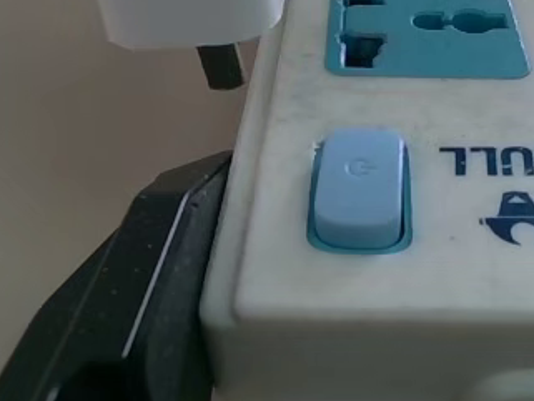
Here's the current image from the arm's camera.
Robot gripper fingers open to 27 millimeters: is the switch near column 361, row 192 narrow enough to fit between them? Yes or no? Yes
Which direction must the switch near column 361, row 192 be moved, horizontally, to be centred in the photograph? left
